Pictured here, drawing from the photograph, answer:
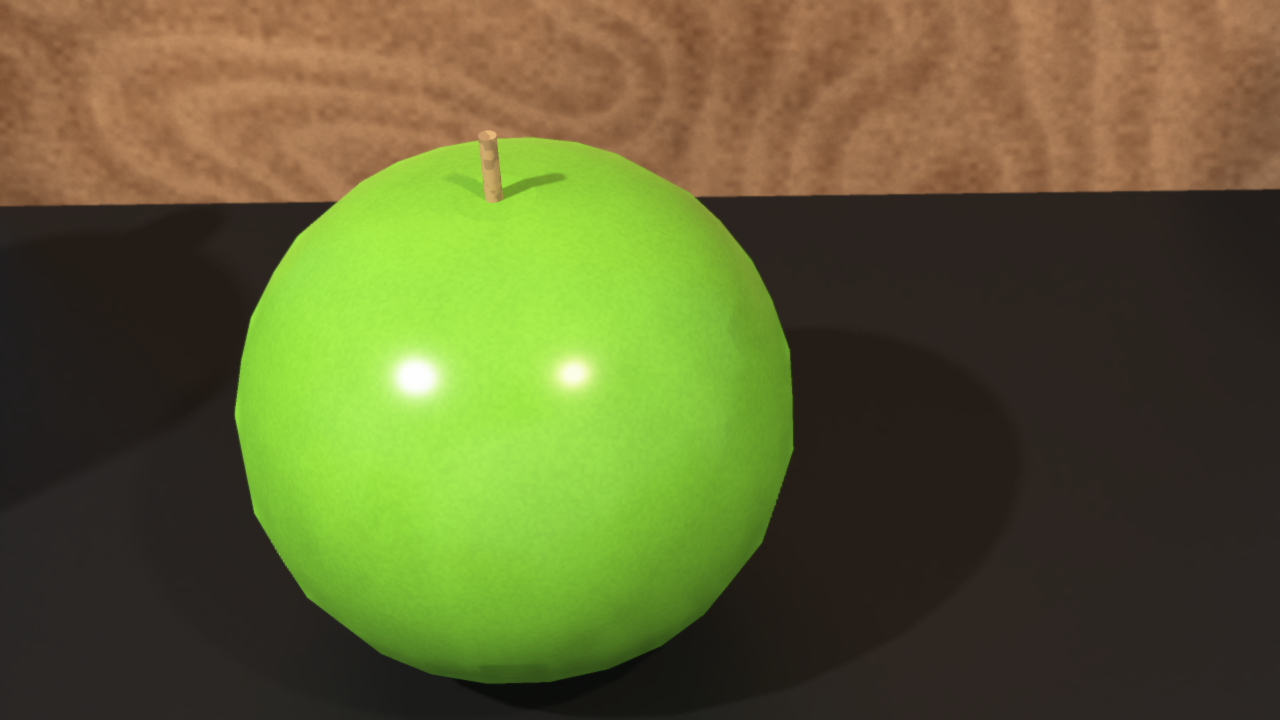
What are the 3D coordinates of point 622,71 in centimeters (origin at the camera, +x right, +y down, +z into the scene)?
(-0.3, -5.3, 45.2)

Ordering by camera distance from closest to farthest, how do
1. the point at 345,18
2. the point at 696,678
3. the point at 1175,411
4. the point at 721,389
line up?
the point at 721,389
the point at 696,678
the point at 1175,411
the point at 345,18

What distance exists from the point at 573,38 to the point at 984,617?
5.47 inches

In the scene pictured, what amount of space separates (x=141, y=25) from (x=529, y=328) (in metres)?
0.161

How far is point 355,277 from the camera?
333mm

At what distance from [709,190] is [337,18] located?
77mm

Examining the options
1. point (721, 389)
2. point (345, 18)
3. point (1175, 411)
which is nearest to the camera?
point (721, 389)

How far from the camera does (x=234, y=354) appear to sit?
0.437m

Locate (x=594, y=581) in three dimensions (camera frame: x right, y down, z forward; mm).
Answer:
(-6, 30, 329)

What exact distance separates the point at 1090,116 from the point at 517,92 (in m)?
0.106

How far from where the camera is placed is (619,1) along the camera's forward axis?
1.453ft

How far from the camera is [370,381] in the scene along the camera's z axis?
0.325m

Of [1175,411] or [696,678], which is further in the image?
[1175,411]

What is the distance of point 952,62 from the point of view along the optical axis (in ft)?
1.467

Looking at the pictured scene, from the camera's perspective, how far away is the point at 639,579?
33.2cm

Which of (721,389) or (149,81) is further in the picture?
(149,81)

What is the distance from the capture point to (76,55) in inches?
17.97

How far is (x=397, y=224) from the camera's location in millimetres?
337

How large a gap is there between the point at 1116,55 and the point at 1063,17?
1.3 cm

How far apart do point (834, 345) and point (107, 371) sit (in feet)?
0.423

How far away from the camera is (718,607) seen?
14.94 inches

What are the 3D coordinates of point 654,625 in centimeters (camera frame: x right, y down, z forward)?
(0.2, 3.7, 34.2)
